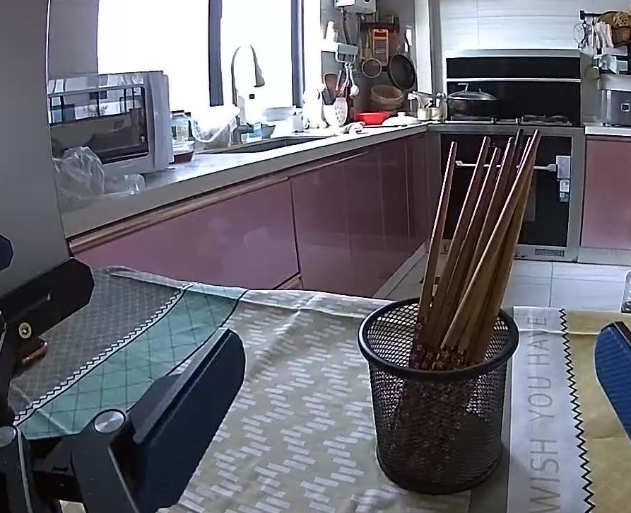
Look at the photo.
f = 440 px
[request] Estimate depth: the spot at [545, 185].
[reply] 2.09m
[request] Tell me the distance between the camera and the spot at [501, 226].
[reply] 0.24m
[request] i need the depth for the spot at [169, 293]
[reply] 0.53m
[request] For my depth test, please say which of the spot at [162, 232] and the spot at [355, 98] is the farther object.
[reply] The spot at [355, 98]
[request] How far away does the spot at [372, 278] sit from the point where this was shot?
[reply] 1.90m
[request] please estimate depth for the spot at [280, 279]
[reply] 1.28m
